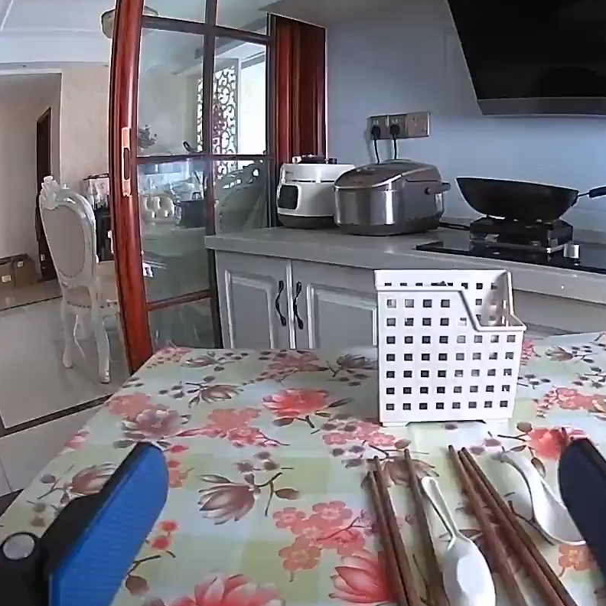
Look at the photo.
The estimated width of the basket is 14.4 cm.
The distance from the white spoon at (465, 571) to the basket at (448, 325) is 24.0 cm.
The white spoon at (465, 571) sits 25.9 cm from the camera.
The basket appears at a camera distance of 44.7 cm.
